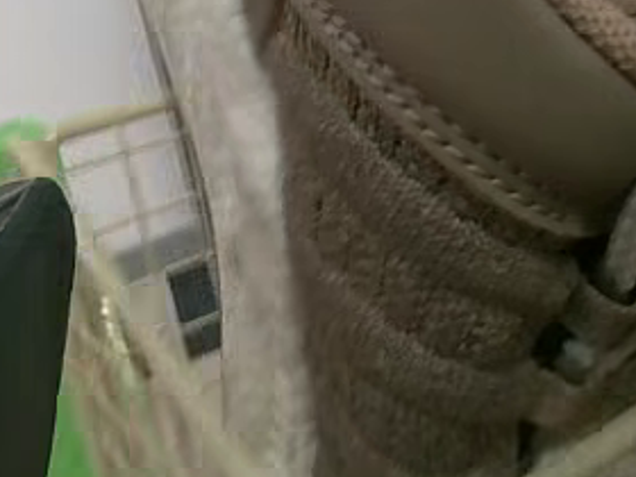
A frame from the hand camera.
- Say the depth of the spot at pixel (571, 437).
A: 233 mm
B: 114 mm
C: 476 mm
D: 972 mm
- B
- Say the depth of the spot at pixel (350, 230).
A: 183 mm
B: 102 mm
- B
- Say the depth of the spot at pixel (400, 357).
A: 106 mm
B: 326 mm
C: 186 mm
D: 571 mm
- A
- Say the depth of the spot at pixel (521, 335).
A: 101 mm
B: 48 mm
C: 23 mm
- A
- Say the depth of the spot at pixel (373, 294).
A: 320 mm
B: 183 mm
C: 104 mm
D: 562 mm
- C
